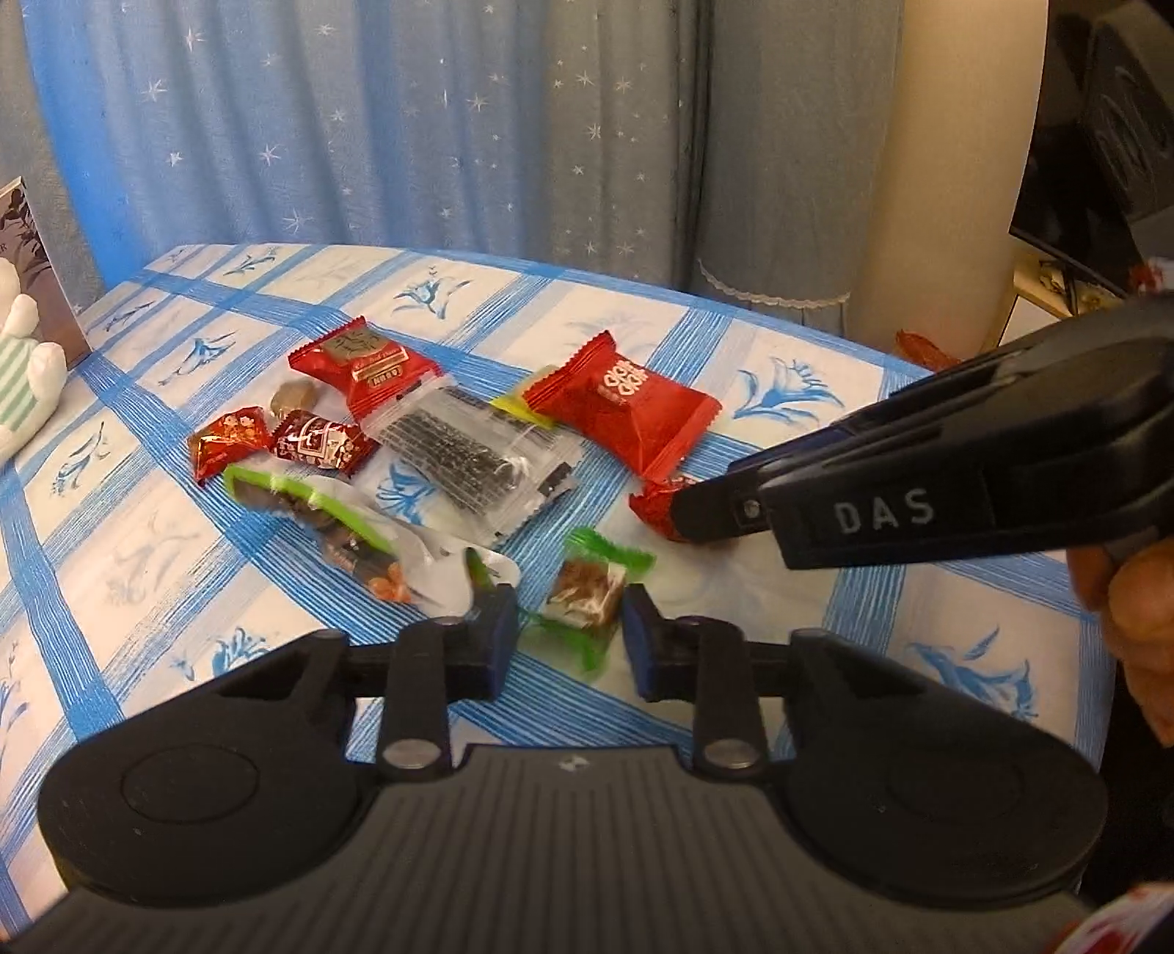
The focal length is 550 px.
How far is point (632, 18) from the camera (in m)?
0.799
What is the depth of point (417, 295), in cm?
33.3
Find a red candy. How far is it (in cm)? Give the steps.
Position in the image: (629, 409)
Opposite edges: (562, 366), (692, 447)
Size in pixels = √((692 − 562)² + (447 − 366)²) = 153 px
Real size ≈ 6.1 cm
Depth = focal length × real size / size in pixels = 550 × 6.1 / 153 = 21.9 cm
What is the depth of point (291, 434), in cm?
22.6
